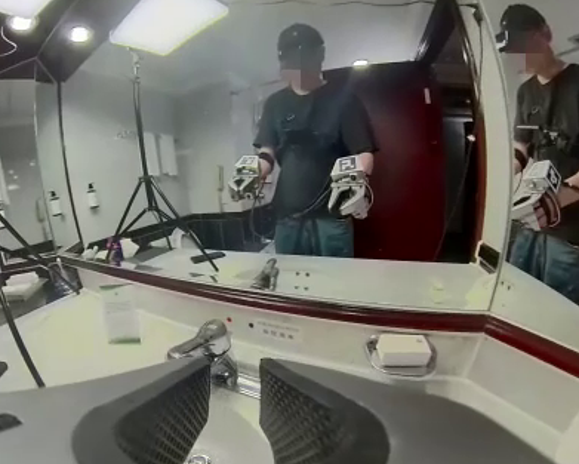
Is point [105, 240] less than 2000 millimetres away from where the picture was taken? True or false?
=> True.
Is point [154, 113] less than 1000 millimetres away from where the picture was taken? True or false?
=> False.
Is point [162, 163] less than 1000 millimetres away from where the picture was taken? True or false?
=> False.
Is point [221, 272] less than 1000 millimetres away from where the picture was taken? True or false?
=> True.
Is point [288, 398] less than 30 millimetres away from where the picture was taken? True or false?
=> False.
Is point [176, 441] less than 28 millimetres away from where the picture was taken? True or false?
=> False.
